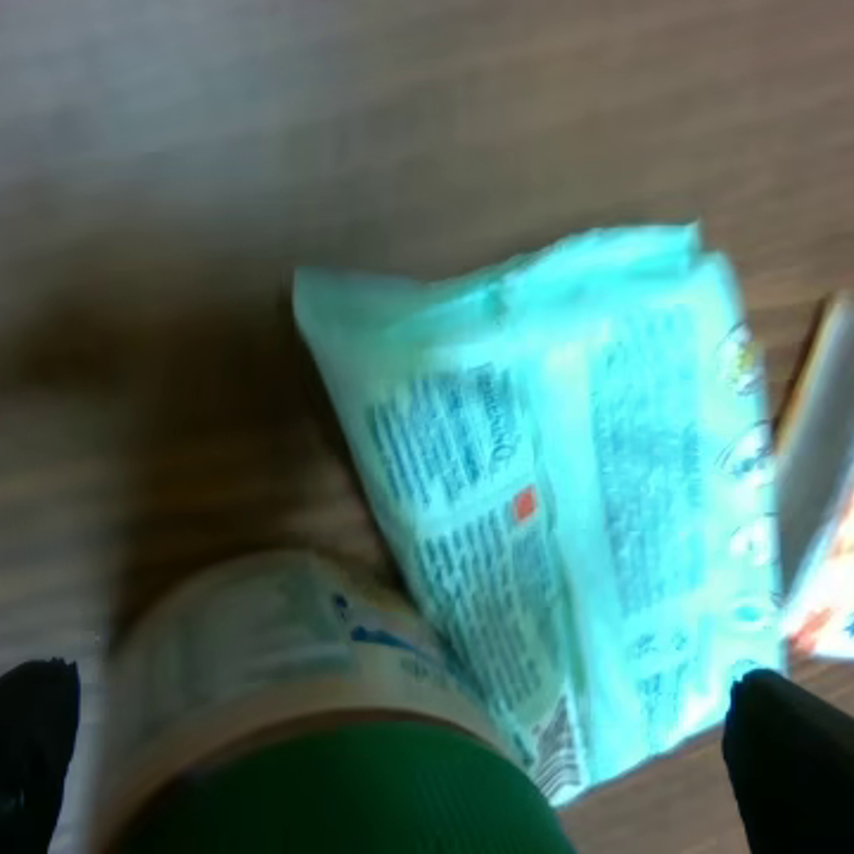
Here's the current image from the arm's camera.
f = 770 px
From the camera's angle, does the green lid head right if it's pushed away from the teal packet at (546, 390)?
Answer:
no
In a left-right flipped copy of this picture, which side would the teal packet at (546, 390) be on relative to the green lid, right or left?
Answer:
left
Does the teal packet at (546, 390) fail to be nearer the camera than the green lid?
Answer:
yes
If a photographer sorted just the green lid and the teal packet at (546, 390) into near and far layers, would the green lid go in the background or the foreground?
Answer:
the foreground
